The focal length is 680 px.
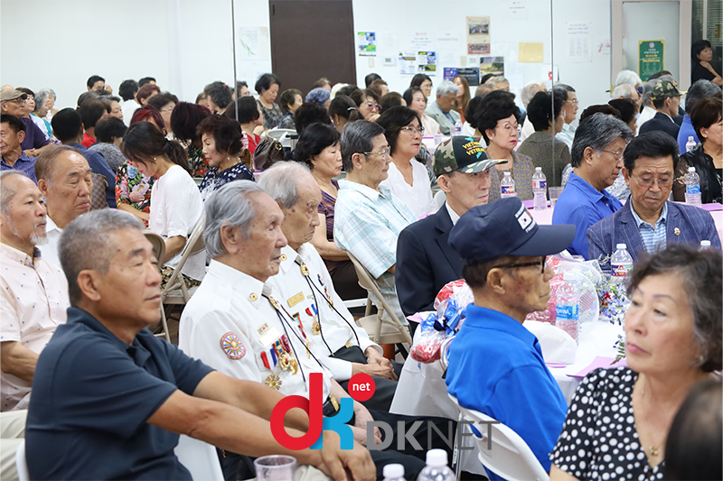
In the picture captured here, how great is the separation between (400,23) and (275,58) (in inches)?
82.7

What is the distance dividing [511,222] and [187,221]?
10.5ft

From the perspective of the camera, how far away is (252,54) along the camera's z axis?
1023 cm

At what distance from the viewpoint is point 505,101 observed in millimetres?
5543

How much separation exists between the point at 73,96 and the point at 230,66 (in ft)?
16.1

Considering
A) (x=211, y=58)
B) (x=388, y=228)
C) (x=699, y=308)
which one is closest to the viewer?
(x=699, y=308)

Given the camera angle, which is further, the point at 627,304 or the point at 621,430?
the point at 627,304

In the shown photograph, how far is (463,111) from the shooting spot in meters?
10.1

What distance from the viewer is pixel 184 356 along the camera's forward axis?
1.94m

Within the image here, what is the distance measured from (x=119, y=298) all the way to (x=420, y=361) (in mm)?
1058

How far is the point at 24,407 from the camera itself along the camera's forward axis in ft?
8.66

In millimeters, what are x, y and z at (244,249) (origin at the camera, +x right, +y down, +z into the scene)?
(-403, 31, 2336)

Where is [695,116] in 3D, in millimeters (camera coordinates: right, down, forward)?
(2402, -891, 4883)

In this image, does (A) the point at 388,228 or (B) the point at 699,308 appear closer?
(B) the point at 699,308

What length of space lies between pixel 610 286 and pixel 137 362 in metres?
1.84

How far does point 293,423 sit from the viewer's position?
2072 mm

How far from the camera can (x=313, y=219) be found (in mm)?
3018

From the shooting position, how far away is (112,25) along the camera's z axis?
430 inches

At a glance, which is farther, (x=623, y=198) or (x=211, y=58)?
(x=211, y=58)

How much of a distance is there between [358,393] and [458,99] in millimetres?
7781

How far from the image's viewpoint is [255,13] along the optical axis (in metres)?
10.1

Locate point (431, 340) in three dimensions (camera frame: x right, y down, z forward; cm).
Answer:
(24, 34, 231)

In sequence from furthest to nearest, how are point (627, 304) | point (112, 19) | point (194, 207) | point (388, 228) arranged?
point (112, 19)
point (194, 207)
point (388, 228)
point (627, 304)
